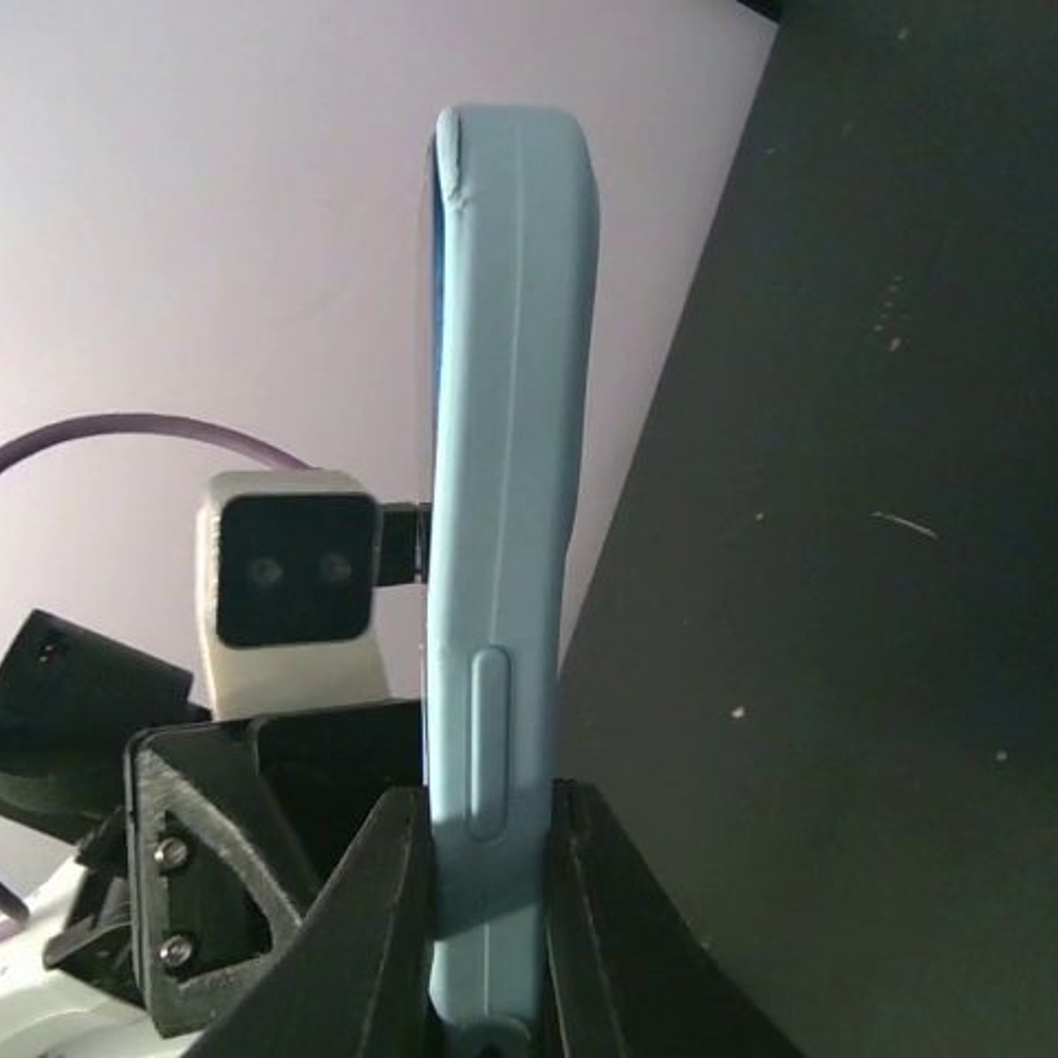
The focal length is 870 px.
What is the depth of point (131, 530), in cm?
65.7
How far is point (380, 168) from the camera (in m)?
0.691
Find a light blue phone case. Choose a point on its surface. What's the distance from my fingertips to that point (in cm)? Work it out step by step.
Where the fingertips would meet: at (487, 832), depth ≈ 9.6 cm
Light blue phone case: at (519, 197), depth ≈ 7.0 cm
Forward = object depth - fingertip depth = 7.0 - 9.6 = -2.6 cm
Right of the fingertips ≈ 0.2 cm
Down from the fingertips ≈ -6.0 cm
Total distance = √(forward² + right² + down²) = √((-2.6)² + 0.2² + (-6.0)²) = 6.5 cm
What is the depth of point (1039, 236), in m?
0.358
